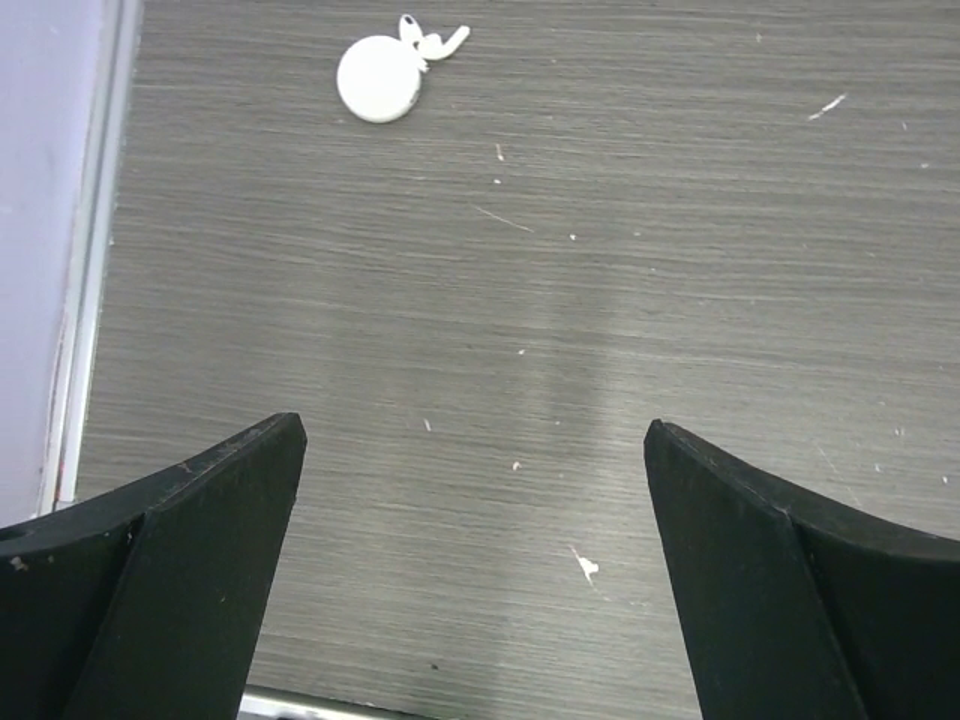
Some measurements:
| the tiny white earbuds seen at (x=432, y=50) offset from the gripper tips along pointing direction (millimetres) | 282 |
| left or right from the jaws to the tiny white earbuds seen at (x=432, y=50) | left |
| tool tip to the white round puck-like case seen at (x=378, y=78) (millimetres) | 267 |
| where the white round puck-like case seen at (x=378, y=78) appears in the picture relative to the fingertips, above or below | above |
